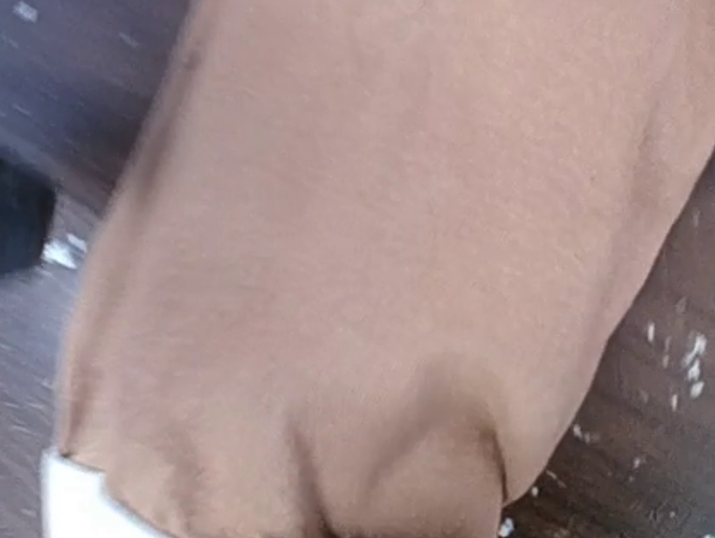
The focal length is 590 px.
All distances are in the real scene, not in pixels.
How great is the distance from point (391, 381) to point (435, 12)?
0.216 feet

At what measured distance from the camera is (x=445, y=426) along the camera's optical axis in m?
0.098

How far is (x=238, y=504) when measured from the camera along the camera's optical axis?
105mm

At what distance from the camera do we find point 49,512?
129mm

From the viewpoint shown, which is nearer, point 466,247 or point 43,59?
point 466,247

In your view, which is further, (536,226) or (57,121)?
(57,121)

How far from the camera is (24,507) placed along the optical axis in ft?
0.437

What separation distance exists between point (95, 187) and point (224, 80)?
0.040 metres

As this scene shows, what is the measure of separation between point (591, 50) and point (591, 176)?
2.2 centimetres

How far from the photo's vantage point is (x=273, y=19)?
0.108 m

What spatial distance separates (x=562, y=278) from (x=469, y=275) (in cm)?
1.6

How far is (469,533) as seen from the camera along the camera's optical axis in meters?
0.095

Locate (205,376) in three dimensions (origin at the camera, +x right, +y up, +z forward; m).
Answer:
(-0.029, -0.021, 0.109)

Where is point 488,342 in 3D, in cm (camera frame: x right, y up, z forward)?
(2.2, -1.2, 9.6)

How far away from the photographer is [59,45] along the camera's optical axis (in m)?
0.124

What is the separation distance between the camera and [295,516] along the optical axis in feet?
0.333

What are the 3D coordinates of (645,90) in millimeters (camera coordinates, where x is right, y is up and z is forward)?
(50, 30, 89)

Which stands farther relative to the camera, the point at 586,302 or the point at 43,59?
the point at 43,59

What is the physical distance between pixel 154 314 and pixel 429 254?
0.056 m

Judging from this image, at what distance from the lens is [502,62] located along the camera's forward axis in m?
0.095

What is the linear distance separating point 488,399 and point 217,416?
51mm
